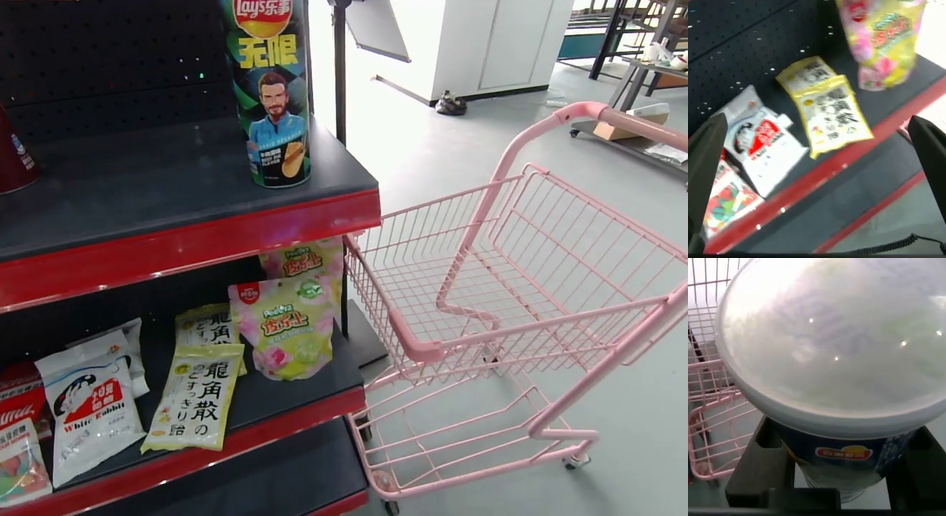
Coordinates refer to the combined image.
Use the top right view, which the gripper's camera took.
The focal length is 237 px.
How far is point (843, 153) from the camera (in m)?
0.496
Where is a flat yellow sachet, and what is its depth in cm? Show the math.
Position in the image: (834, 114)
Edges: (804, 124), (857, 105)
Apparent size = sqrt((857 - 804)^2 + (124 - 105)^2) = 56 px
Physical size: about 12.6 cm
Distance = focal length * physical size / apparent size = 237 * 12.6 / 56 = 53.3 cm
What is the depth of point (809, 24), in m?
0.605
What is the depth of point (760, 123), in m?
0.524
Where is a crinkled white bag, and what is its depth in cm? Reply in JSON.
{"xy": [763, 140], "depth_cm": 50.9}
